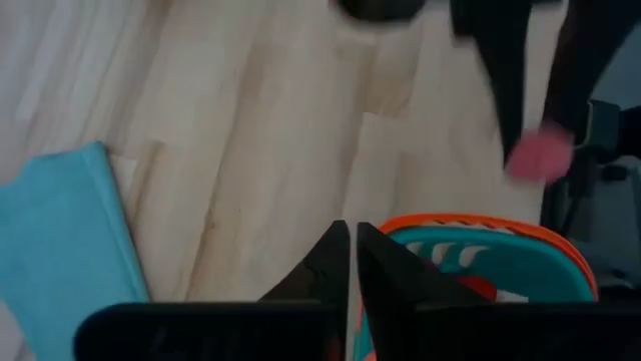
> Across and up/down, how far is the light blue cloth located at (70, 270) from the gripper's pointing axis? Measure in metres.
0.270 metres left, 0.141 metres down
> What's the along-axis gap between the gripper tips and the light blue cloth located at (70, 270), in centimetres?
18.3 centimetres
